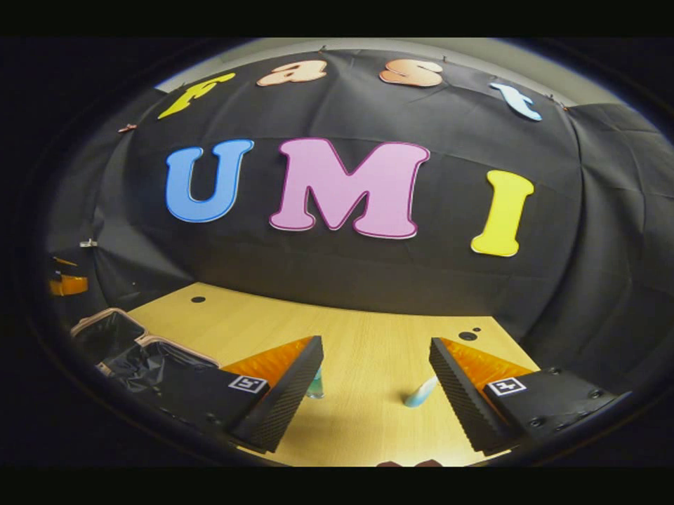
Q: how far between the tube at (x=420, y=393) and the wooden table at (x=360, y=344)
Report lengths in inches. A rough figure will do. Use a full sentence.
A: The straight-line distance between the tube at (x=420, y=393) and the wooden table at (x=360, y=344) is 10in.
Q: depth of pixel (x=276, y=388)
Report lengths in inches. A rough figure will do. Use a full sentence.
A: The scene depth at pixel (x=276, y=388) is 3in.
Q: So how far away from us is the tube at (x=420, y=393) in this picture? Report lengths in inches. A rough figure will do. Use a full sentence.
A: Seen from the camera, the tube at (x=420, y=393) lies at a depth of 9in.
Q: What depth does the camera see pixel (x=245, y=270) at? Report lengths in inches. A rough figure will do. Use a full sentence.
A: Pixel (x=245, y=270) appears at a camera distance of 24in.
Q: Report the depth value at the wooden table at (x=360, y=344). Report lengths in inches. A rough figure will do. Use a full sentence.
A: The estimated depth of the wooden table at (x=360, y=344) from the camera is 19in.
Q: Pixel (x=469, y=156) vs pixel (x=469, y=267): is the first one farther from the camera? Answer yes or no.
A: No.
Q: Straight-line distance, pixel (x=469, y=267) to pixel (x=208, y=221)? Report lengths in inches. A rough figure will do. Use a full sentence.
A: The Euclidean distance from pixel (x=469, y=267) to pixel (x=208, y=221) measures 31in.
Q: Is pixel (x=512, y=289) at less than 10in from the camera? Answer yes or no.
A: No.
